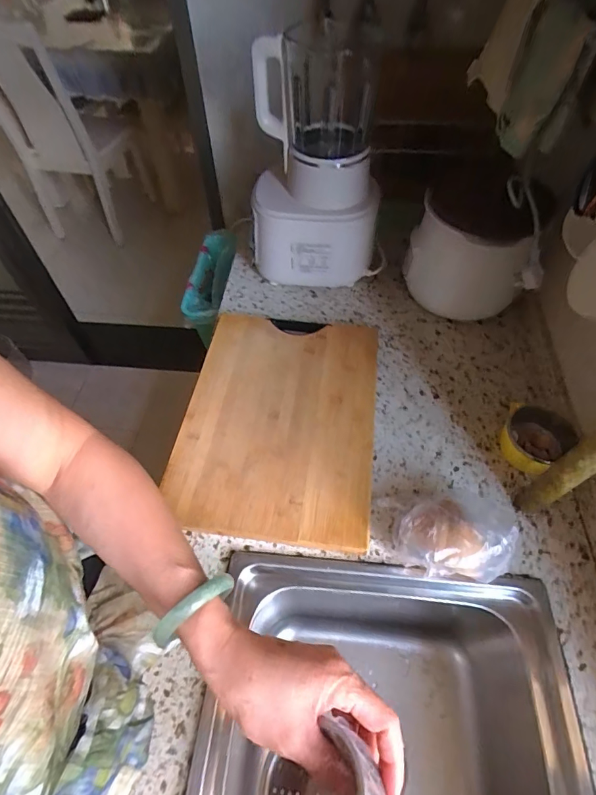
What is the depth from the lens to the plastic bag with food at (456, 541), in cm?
52.7
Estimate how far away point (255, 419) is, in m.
0.64
